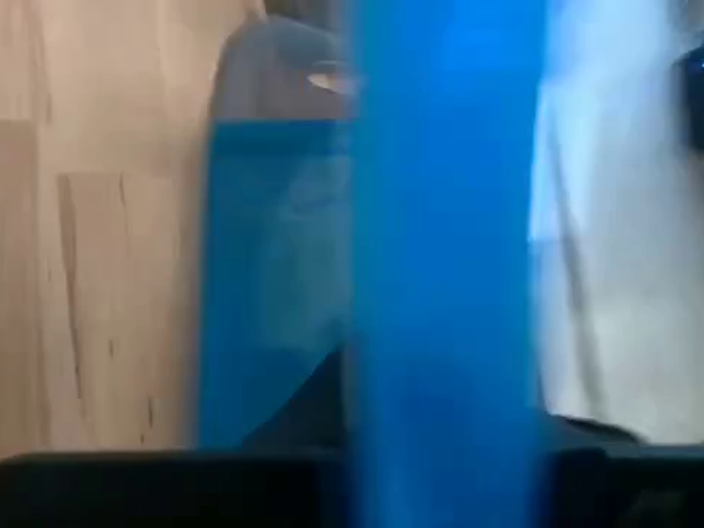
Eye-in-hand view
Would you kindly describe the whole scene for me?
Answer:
A blurry, bright blue shape runs from the top to the bottom of the view, with a darker teal-blue item that has a greyish top behind it. Light wood with visible grain is on the left, and a pale, whitish area is on the right. Dark shapes line the bottom edge.
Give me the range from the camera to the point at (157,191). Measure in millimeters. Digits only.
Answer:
212
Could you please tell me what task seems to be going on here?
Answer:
Unclear, possibly handling a blue object
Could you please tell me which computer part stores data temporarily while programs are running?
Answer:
RAM (random-access memory)
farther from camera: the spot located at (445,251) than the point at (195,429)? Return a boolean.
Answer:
false
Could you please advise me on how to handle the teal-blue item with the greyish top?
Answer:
Grip it gently and move it slowly
